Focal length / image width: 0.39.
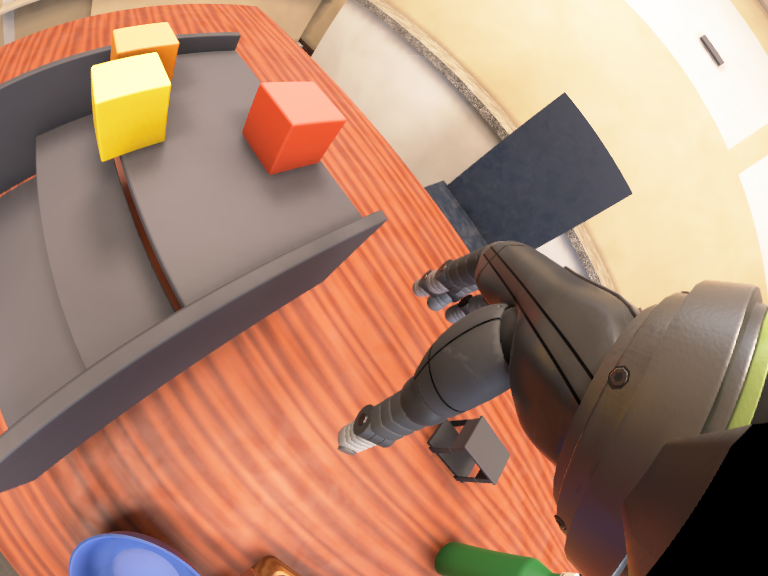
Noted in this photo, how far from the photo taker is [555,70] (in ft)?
3.82

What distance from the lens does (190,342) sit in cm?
13.8

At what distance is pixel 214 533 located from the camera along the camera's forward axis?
18.6cm

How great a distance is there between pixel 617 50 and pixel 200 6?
74.43 inches

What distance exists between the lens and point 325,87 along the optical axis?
1.845 feet

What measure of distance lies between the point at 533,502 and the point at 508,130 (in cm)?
152.9

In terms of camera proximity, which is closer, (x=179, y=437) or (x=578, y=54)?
(x=179, y=437)

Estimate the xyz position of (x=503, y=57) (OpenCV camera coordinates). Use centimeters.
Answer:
(71.1, -137.2, 129.5)

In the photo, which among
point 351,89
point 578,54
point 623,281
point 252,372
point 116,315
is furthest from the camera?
point 351,89

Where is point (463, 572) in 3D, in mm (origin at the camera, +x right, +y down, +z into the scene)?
(102, 365, 246)

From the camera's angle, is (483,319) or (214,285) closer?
(483,319)

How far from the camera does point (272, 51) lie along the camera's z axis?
51.6cm

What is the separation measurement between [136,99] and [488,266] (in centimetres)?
20.6

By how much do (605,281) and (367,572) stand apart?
5.683 feet

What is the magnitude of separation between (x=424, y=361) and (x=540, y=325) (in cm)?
3.9

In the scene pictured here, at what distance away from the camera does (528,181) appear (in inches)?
40.01

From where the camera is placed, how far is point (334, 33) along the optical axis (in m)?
1.49

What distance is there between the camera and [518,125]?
147.4cm

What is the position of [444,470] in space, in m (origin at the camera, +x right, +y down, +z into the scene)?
(0.087, 0.262, 0.366)

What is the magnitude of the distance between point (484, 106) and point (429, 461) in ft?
4.95

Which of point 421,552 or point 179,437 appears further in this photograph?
point 421,552

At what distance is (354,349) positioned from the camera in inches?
14.39

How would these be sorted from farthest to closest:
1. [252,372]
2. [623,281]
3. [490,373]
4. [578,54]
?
[623,281] > [578,54] > [252,372] > [490,373]
